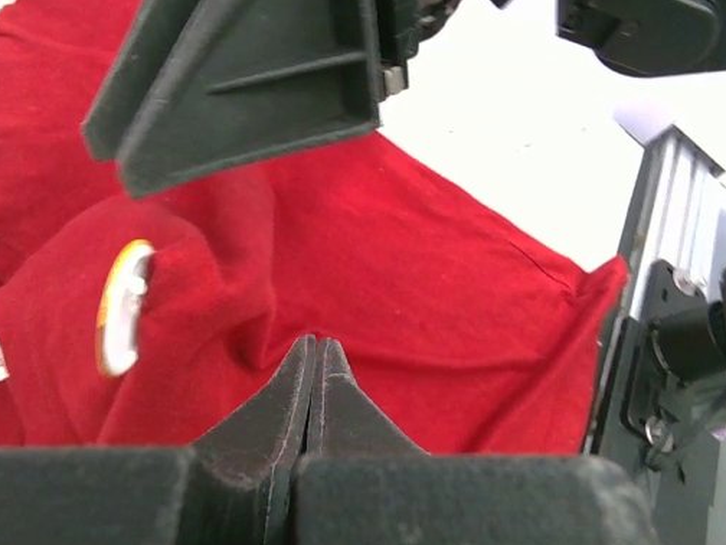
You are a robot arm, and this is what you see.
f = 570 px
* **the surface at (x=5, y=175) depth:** 12.3 in
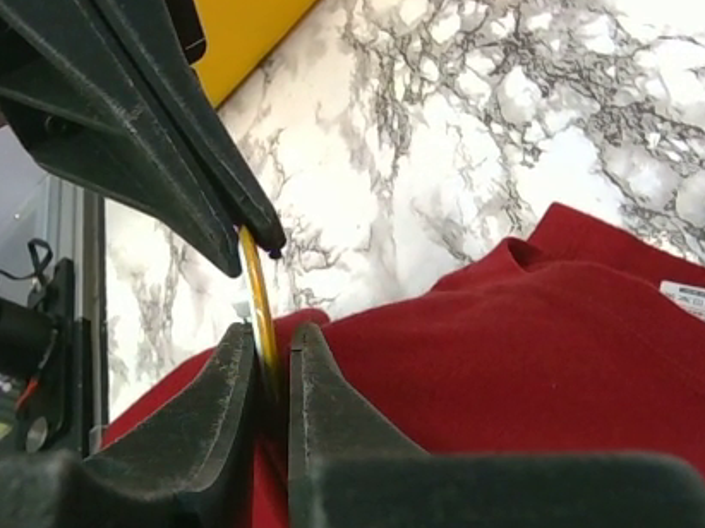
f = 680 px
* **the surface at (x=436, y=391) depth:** 8.1 in
